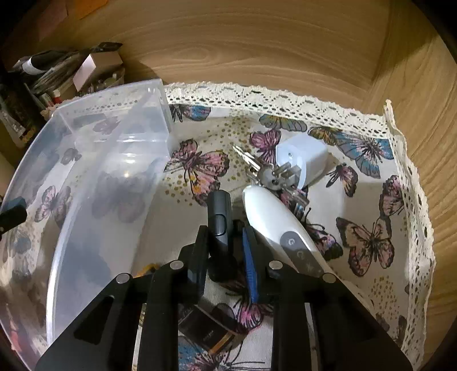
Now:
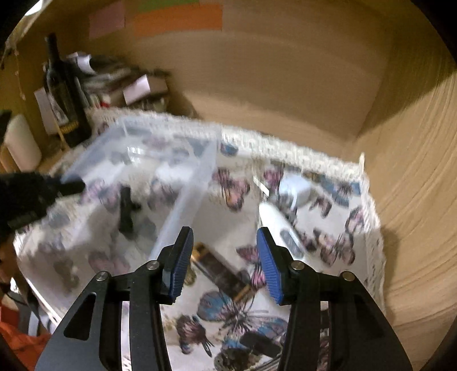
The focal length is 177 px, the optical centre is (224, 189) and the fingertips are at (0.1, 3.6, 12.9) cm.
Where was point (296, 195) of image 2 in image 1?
[304, 166]
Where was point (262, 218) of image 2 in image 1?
[251, 213]
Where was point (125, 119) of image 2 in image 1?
[61, 108]
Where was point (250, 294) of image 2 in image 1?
[235, 341]
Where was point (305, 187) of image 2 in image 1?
[318, 150]
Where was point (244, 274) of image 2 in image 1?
[225, 310]
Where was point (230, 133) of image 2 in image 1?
[197, 89]
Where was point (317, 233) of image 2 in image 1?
[343, 226]
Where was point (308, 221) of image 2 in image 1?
[328, 207]
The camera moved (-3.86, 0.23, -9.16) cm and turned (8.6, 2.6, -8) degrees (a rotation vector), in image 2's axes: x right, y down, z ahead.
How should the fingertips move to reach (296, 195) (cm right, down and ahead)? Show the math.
In image 1: (304, 166)
Lens distortion: too large to triangulate
Depth by eye ≈ 21.6 cm
Right of the camera ≈ 9.3 cm
Down from the camera ≈ 0.8 cm
From the fingertips = (right, down, depth) − fingertips = (9.3, 0.8, 21.6) − (0.1, 3.6, 12.9) = (9.2, -2.8, 8.7) cm
Would the fingertips close on that exact spot? no
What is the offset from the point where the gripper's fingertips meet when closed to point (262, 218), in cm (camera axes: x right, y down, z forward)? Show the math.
In image 1: (251, 213)
Lens distortion: small
Corrected for the turn = (251, 213) rotated by (-8.6, -2.6, 8) degrees = (238, 244)
Shift in y = 244 − 218 = 26 px
Pixels from centre = 244 − 189 = 55 px
Depth = (focal length × move down − pixels from centre × move ahead) / shift = (177 × 0.23 − 55 × (-9.16)) / 26 = (40.71 − (-503.8)) / 26 = 544.51 / 26 = 20.9 cm
Right of the camera ≈ 4.7 cm
Down from the camera ≈ 3.5 cm
From the fingertips = (right, down, depth) − fingertips = (4.7, 3.5, 20.9) − (0.1, 3.6, 12.9) = (4.6, -0.1, 8.0) cm
Would the fingertips close on that exact spot? no
